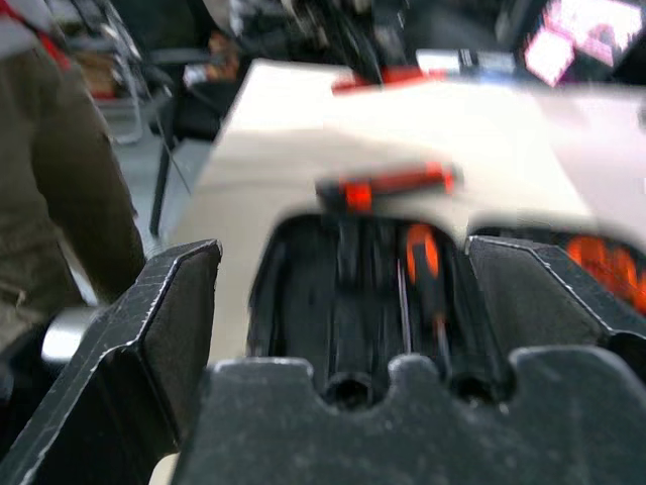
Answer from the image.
Between the surface at (614, 423) and the surface at (252, 338), the one closer to the camera is the surface at (614, 423).
The camera's distance to the surface at (18, 278) comes out to 61.8 centimeters.
The camera sees the surface at (336, 279) at a depth of 27.6 centimeters.
